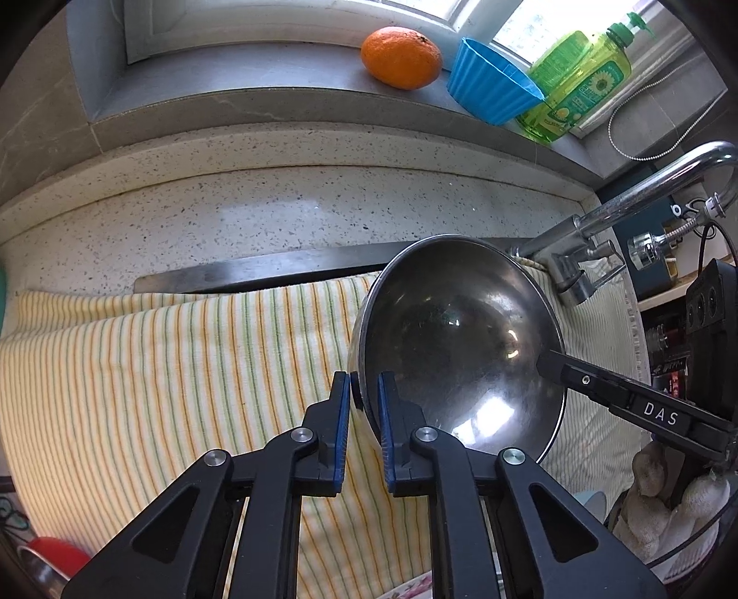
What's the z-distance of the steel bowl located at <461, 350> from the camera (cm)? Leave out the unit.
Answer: 16.8
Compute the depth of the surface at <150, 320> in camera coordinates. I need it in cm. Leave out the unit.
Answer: 14.7
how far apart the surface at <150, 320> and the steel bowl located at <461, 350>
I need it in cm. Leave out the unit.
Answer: 20.3
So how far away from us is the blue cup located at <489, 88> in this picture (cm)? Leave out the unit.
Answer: 20.0
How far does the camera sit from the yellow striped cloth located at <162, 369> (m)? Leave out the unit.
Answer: 0.141
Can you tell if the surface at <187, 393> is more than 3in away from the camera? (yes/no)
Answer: yes
